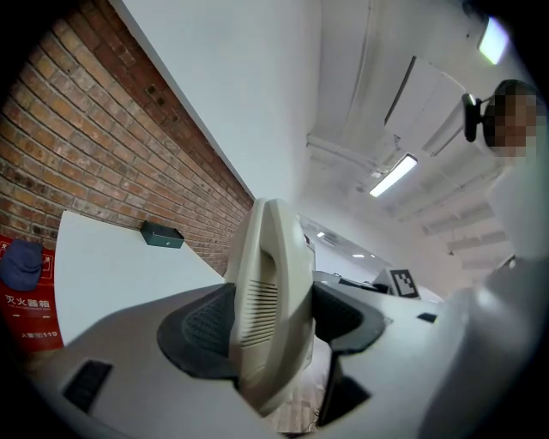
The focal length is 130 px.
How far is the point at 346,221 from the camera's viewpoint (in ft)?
11.27

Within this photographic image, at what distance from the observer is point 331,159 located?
2489 mm

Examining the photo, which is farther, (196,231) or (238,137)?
(196,231)

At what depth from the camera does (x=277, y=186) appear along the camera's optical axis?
183.1cm

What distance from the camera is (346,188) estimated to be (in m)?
3.10

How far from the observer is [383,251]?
10.402ft

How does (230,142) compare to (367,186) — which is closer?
(230,142)

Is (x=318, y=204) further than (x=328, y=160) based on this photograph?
Yes

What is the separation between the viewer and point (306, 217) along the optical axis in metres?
3.62

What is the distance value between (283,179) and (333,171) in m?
1.62

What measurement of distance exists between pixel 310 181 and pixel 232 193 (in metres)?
2.99

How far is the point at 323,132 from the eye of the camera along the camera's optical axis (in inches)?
79.35

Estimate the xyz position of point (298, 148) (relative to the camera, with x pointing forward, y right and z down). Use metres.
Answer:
(1.832, 0.376, -1.113)

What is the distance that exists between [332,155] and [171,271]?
2.49m

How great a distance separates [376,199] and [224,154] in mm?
3514

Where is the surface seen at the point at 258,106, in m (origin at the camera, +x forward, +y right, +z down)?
(0.726, -0.110, -0.793)

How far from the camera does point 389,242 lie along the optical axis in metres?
3.15
